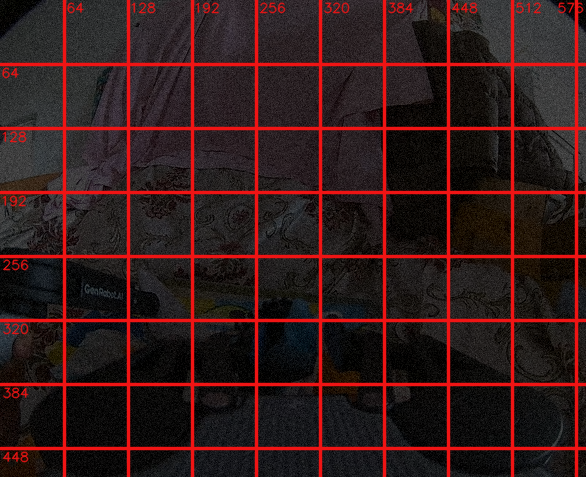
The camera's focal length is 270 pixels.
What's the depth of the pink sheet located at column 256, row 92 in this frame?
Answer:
approximately 83 cm
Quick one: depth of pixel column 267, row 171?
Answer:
approximately 68 cm
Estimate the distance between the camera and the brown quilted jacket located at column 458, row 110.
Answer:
approximately 45 cm
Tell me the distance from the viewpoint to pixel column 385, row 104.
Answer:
approximately 58 cm
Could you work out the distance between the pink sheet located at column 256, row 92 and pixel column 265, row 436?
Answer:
approximately 100 cm
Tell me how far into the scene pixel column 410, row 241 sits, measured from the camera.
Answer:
approximately 59 cm
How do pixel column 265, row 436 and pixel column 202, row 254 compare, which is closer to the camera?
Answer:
pixel column 265, row 436
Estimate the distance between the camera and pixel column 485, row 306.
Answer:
approximately 29 cm
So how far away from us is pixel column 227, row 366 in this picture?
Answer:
approximately 7 cm
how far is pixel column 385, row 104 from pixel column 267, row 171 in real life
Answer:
approximately 36 cm
